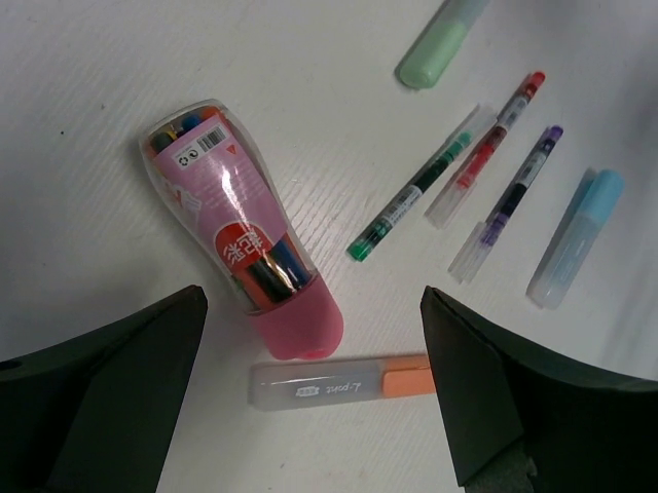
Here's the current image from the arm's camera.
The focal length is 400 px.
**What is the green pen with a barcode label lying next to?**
The red pen.

**How far is the spot at pixel [14, 318] from me, looking through this camera? Measure in cm. Just the number.**
17.9

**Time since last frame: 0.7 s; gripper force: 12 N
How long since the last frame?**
0.7 s

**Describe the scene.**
Two dark gripper fingers reach over a white surface with writing supplies scattered on it. A clear and pink container full of colored sticks lies on the left, with a gray and orange marker-like item below it. Green, red and purple pens lie on the right, along with a pale green item and a light blue one.

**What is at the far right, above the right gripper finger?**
It is a pen-like item with a clear, pale blue body and a light blue cap.

